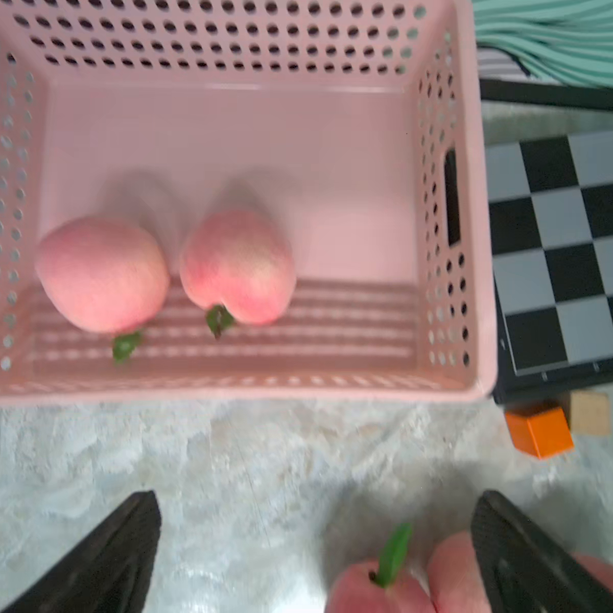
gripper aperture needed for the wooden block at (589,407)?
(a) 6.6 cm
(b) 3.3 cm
b
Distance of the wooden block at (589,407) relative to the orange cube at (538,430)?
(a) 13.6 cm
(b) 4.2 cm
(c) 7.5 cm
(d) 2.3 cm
b
